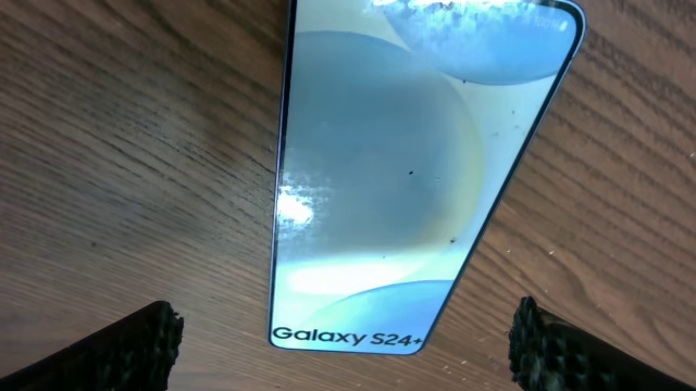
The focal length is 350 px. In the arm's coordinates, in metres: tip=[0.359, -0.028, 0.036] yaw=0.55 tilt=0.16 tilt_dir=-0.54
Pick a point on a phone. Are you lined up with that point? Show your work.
Phone: pixel (421, 80)
Going straight down, the gripper lands at: (339, 232)
Gap right in the image ≈ 0.023 m
Gap up in the image ≈ 0.054 m
Image right, in the arm's axes = (cos(yaw), sin(yaw)) = (cos(0.55), sin(0.55)) = (0.853, 0.523)
Image up, in the arm's axes = (-sin(yaw), cos(yaw)) = (-0.523, 0.853)
Move = gap right · image right + gap up · image up = 0.023 · (0.853, 0.523) + 0.054 · (-0.523, 0.853) = (-0.009, 0.058) m
Target = tip + move = (0.359, -0.028) + (-0.009, 0.058) = (0.350, 0.030) m
Distance to move = √((-0.009)² + 0.058²) = 0.059 m
Lined up (within 0.02 m)? 0.059 ≥ 0.02, so no
